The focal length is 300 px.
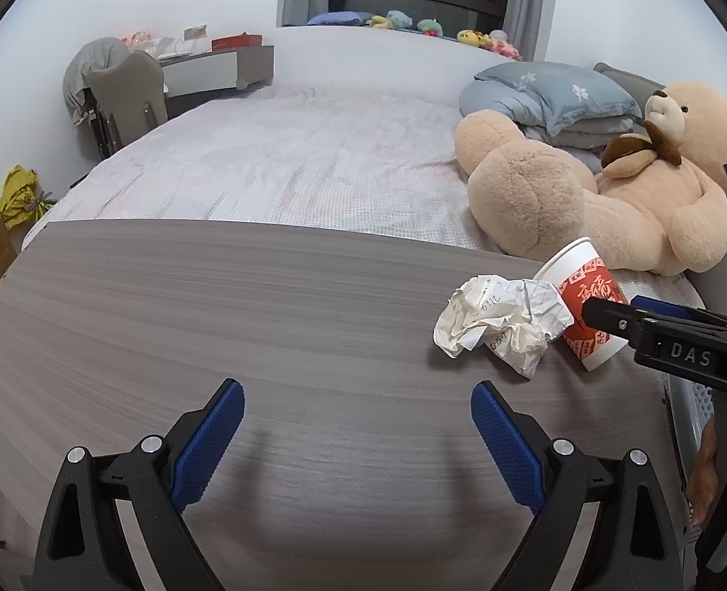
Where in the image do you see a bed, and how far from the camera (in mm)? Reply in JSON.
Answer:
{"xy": [284, 157], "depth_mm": 606}

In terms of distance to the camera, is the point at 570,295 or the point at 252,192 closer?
the point at 570,295

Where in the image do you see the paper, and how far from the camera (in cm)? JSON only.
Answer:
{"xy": [496, 322], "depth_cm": 16.0}

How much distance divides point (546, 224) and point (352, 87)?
4.845 ft

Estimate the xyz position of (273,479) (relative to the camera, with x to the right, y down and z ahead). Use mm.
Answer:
(-43, 90, 123)

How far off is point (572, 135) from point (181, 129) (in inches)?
53.65

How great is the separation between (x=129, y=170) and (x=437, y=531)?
0.891m

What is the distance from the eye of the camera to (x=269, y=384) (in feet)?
0.522

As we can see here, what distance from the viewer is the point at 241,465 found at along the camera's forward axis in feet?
0.410

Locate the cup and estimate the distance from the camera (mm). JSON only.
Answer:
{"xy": [582, 285], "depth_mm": 165}

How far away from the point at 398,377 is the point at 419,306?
2.34 inches

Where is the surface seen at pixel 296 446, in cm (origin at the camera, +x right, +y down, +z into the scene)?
(-3.4, 7.6, 13.7)

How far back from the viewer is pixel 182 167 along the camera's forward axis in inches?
21.89

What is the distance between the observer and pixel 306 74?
1.305 metres

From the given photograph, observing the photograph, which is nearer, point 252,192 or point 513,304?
point 513,304

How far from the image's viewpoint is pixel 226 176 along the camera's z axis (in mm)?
528

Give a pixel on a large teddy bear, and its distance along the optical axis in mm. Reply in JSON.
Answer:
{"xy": [604, 201], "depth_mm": 413}

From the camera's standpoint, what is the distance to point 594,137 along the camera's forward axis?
2.518 feet

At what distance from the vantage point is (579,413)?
158 mm

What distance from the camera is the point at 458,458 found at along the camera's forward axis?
0.454 feet

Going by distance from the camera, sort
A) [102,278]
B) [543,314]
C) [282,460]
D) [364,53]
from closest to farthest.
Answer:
[282,460] → [543,314] → [102,278] → [364,53]
